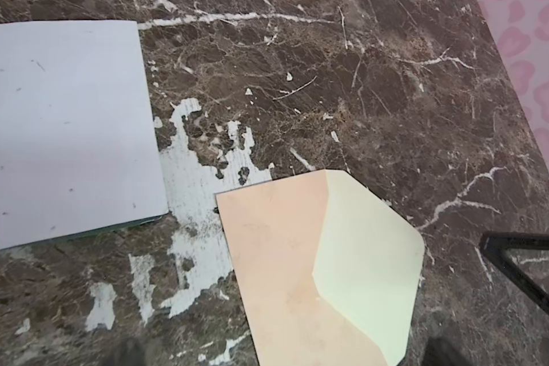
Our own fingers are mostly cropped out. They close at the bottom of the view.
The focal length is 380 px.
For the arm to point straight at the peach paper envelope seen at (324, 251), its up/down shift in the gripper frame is 12.7 cm down.
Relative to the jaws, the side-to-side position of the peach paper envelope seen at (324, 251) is 3.8 cm to the right.
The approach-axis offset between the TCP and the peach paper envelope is 17.9 cm.
